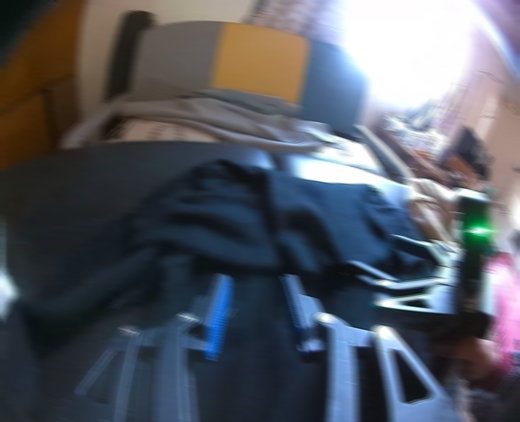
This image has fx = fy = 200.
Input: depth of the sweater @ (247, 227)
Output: 21.1 cm
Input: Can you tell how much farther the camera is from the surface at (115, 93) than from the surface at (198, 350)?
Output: 54.1 cm
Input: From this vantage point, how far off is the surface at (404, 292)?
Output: 12.9 cm
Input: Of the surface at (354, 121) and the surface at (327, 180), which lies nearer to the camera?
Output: The surface at (327, 180)
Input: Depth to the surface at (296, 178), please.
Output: 28.6 cm
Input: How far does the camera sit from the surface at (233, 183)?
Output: 25.9 cm
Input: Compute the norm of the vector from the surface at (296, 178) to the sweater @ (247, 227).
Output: 12.4 cm
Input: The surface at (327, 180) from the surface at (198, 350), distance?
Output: 36.6 cm
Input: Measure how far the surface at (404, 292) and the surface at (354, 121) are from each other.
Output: 100.1 cm
